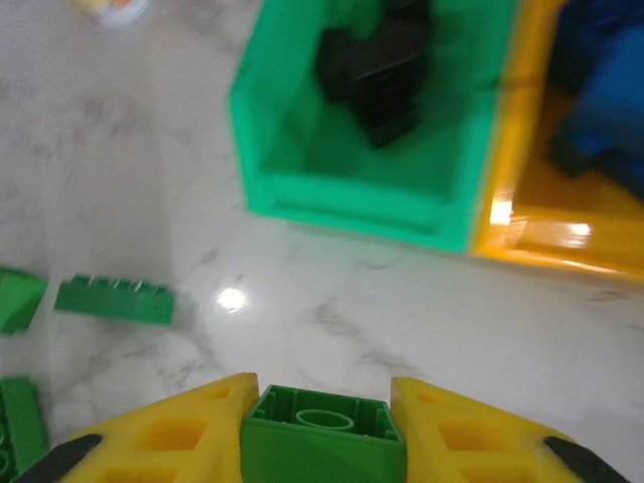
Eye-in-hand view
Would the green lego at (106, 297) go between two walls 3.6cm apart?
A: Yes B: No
A

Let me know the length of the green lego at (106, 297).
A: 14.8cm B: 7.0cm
B

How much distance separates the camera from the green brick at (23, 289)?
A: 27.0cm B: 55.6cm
A

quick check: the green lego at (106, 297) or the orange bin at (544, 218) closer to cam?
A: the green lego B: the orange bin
B

